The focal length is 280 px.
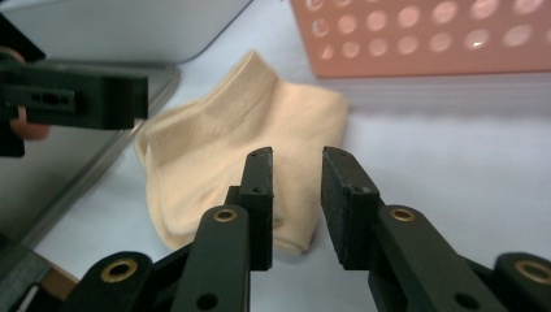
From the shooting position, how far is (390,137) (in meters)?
0.140

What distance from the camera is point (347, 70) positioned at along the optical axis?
174 mm

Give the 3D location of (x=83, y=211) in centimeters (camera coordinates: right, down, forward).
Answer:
(-12.1, 3.5, 17.8)

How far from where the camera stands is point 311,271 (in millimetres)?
112

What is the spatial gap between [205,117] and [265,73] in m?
0.033

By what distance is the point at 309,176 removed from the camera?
0.099m

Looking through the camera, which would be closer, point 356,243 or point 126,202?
point 356,243

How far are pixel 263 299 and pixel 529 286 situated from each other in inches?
3.34

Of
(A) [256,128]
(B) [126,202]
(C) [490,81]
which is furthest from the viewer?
(B) [126,202]

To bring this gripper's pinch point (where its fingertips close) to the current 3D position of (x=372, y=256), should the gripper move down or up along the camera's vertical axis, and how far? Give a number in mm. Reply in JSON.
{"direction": "down", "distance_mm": 19}

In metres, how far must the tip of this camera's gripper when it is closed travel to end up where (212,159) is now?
0.039

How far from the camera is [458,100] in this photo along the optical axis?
0.142 metres

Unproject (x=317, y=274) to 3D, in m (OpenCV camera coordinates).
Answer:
(0.017, 0.047, 0.110)

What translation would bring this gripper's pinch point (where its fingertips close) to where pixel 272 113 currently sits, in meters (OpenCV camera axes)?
(-0.010, -0.025, 0.012)

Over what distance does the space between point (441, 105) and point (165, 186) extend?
14.0 cm

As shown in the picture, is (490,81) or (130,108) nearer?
(130,108)

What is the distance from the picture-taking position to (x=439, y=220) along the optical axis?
10.8cm

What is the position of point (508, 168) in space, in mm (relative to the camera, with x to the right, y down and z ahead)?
(94, 5, 113)

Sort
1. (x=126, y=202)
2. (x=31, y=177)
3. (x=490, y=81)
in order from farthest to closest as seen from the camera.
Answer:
(x=31, y=177) → (x=126, y=202) → (x=490, y=81)

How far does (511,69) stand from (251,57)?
128mm

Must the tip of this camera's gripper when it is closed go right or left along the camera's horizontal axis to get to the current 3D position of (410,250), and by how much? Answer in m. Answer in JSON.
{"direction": "right", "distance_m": 0.019}

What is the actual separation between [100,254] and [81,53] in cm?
28.9

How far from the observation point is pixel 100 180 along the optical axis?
19.3cm

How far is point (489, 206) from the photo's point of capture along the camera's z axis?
0.106m

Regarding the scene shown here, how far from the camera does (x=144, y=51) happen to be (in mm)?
271

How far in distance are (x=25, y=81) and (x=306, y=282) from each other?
5.22 inches

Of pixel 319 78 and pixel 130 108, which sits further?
pixel 319 78
